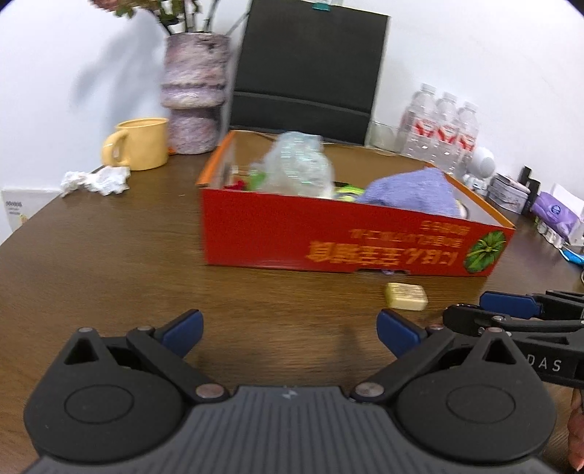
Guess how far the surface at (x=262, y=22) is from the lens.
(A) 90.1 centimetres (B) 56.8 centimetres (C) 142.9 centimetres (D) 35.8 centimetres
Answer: (D) 35.8 centimetres
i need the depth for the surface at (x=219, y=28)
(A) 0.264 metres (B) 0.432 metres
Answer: (B) 0.432 metres
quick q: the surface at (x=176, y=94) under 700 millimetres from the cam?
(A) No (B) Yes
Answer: (B) Yes
